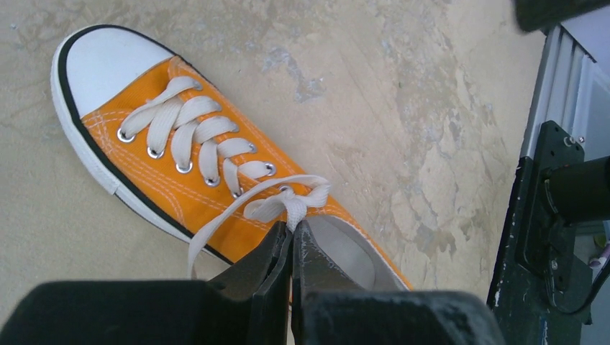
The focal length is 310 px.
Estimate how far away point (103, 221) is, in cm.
18.3
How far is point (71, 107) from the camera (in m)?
0.160
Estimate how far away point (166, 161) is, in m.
0.168
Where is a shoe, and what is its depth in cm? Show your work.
Pixel: (174, 152)
Endpoints: (175, 235), (262, 133)
Span in the image = sqrt((262 - 175)**2 + (235 - 133)**2) = 134 px
Physical span ~ 7.7 cm
Depth = focal length * physical span / span in the image = 310 * 7.7 / 134 = 17.8 cm
